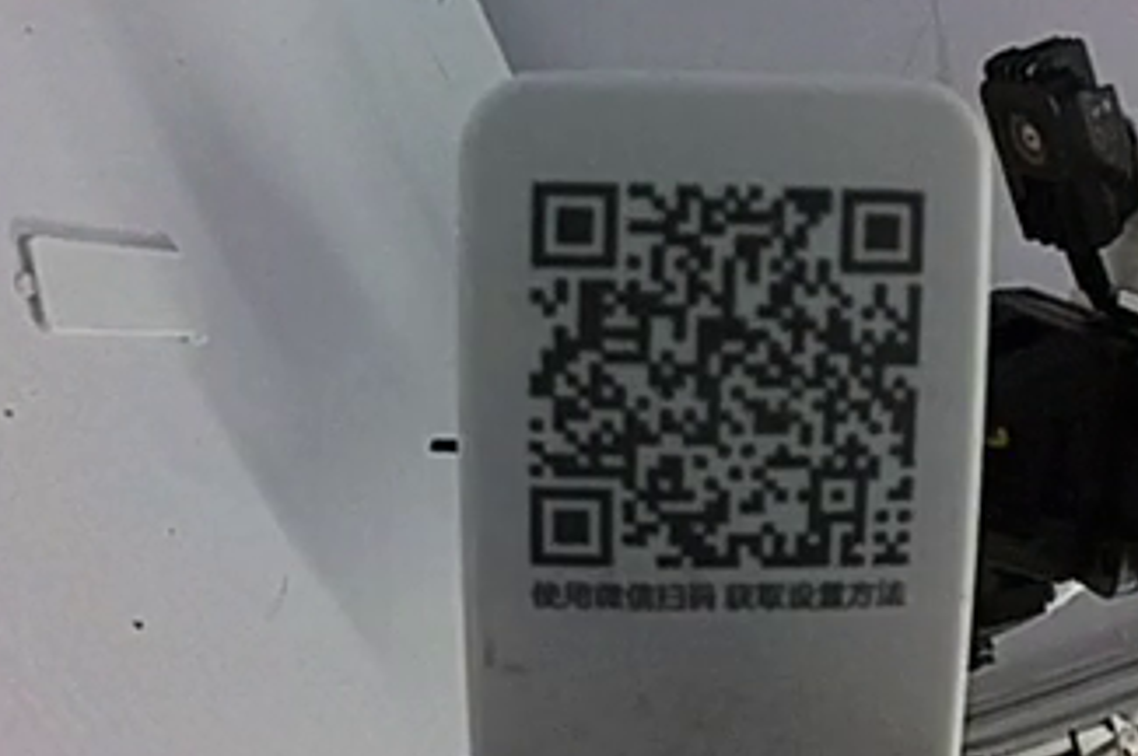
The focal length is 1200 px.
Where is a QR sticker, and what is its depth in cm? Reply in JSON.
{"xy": [723, 393], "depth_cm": 8.2}
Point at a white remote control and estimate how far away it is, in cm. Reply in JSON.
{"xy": [723, 271], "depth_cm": 8.3}
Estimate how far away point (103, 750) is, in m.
0.212
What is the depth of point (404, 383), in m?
0.404
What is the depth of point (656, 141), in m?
0.083
